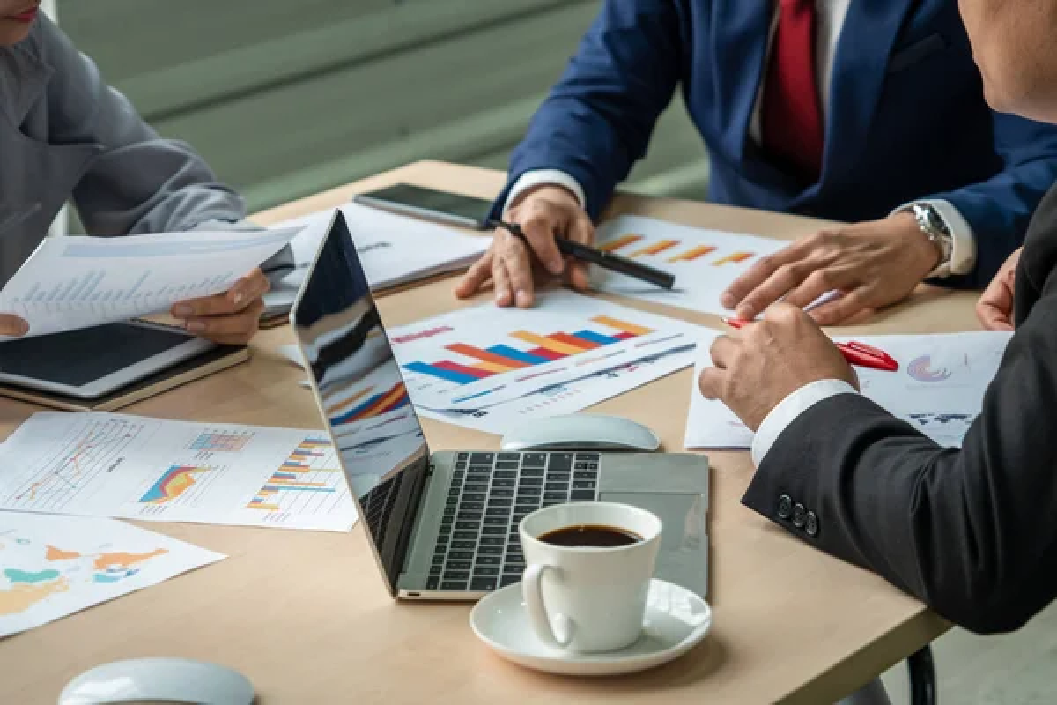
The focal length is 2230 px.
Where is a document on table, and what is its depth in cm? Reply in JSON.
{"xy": [902, 393], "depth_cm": 158.5}
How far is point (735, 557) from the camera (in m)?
1.391
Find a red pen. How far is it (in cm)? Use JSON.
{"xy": [850, 351], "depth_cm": 165.2}
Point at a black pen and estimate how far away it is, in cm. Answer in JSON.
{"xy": [598, 258], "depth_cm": 189.4}
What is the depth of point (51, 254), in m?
1.587
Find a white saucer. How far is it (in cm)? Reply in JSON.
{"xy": [649, 651], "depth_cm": 127.1}
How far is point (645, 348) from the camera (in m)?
1.725
